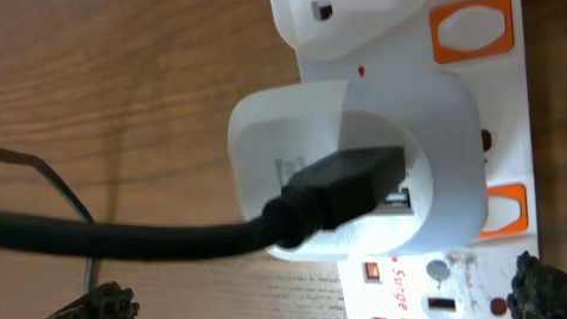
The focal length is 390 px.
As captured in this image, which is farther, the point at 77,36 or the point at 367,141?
the point at 77,36

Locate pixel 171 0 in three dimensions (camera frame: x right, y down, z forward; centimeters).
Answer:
(-5.0, -7.1, 17.4)

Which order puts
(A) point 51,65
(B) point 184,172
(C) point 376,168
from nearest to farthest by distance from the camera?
(C) point 376,168, (B) point 184,172, (A) point 51,65

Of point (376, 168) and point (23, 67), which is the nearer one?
point (376, 168)

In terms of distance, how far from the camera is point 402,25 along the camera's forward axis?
105 millimetres

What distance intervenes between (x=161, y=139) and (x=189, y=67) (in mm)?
42

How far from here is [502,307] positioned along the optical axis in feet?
0.39

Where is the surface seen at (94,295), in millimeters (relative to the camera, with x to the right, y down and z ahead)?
(-41, 30, 85)

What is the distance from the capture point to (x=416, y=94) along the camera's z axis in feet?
0.28

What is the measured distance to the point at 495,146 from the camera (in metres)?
0.11

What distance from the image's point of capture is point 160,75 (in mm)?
187

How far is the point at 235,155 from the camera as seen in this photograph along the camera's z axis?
110 mm

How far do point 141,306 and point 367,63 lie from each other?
210 mm

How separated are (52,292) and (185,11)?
0.763ft

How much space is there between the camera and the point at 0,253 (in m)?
0.30

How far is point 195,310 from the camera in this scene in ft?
0.73

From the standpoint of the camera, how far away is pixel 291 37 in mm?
121

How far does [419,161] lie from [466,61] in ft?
0.13

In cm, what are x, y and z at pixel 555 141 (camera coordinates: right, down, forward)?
(9.0, -0.6, 12.2)

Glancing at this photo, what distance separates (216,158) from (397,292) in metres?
0.10

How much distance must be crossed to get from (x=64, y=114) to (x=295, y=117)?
0.18m

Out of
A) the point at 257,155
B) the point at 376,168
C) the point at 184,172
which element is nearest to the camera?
the point at 376,168

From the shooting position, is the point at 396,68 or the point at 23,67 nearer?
the point at 396,68
